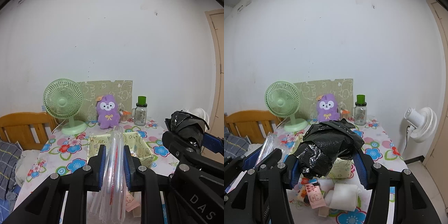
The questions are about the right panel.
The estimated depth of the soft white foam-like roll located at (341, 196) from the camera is 21.9 cm.
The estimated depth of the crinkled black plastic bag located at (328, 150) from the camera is 8.5 cm.
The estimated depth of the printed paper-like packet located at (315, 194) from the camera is 22.3 cm.
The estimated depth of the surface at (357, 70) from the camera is 67.7 cm.
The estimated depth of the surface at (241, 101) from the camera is 71.9 cm.
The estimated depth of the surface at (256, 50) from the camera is 57.4 cm.
